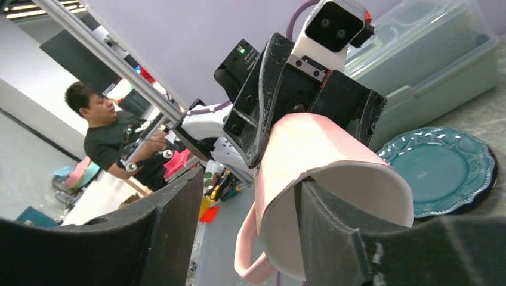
Measured from the fingertips, the pink mug located at (313, 150) is 4.0 cm away.
The pink handle located at (255, 272) sits 16.4 cm from the camera.
The lateral shift required before the jaws line up with the pink handle located at (255, 272) is 0.5 cm right.
